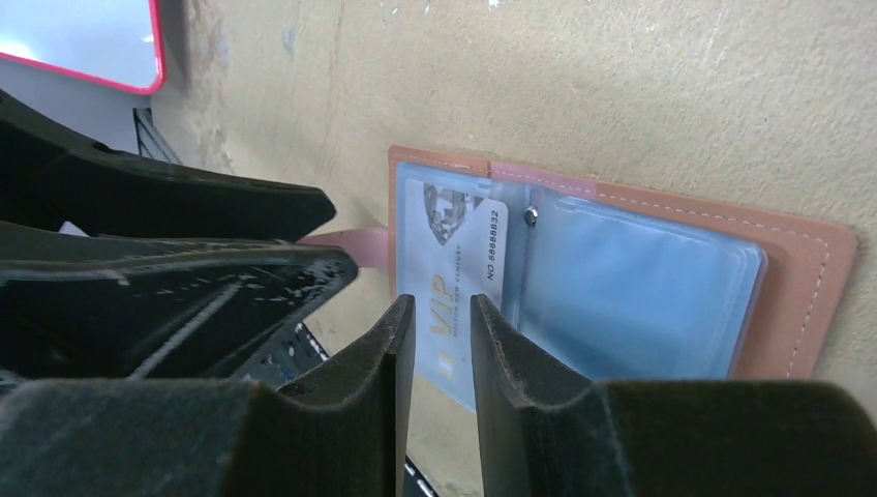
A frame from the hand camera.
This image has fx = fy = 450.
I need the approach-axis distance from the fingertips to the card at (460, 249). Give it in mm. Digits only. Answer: 25
